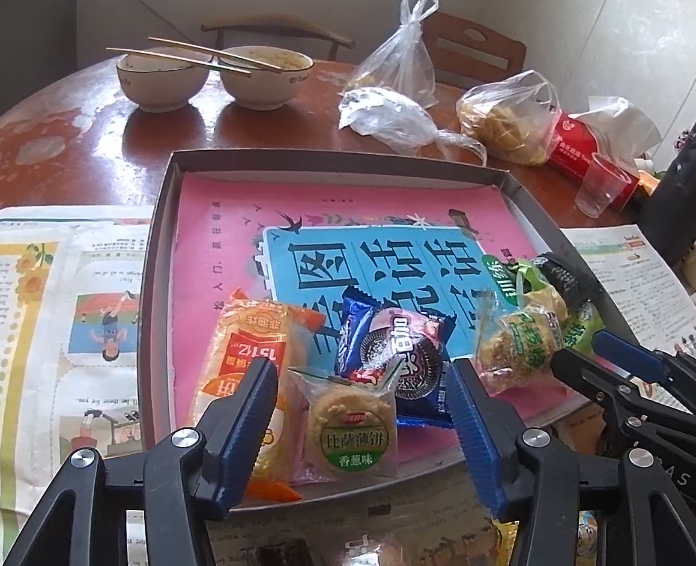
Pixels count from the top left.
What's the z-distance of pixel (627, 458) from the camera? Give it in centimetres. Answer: The z-distance from the camera to pixel (627, 458) is 6.1 centimetres.
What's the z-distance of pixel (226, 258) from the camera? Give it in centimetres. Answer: The z-distance from the camera to pixel (226, 258) is 21.6 centimetres.
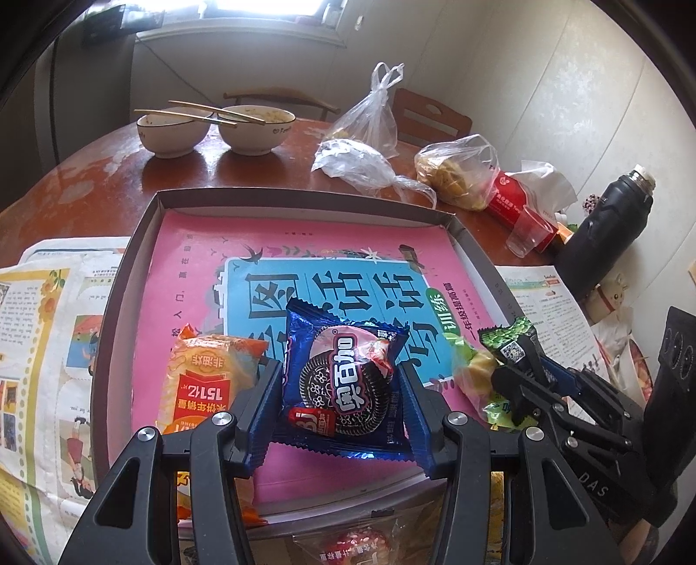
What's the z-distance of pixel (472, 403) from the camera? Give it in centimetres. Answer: The z-distance from the camera to pixel (472, 403) is 15.9 centimetres.
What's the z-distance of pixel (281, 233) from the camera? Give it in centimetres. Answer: The z-distance from the camera to pixel (281, 233) is 21.7 centimetres.
